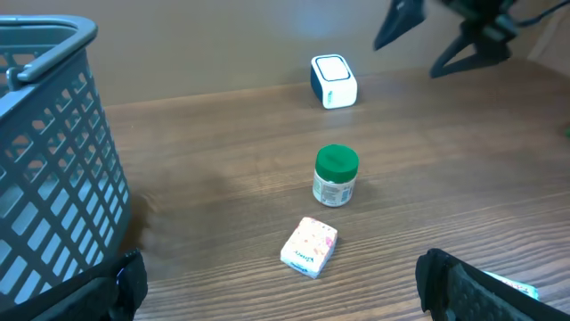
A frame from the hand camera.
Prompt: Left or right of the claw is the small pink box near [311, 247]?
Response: right

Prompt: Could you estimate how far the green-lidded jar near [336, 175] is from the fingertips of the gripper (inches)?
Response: about 13.6 in

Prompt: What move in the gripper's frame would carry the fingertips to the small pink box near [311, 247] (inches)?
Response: right by 1.4 in, down by 8.2 in, forward by 9.2 in

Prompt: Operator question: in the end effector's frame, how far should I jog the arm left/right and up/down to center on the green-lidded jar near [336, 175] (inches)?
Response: right by 2.9 in, down by 5.3 in

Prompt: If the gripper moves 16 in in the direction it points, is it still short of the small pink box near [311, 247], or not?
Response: no

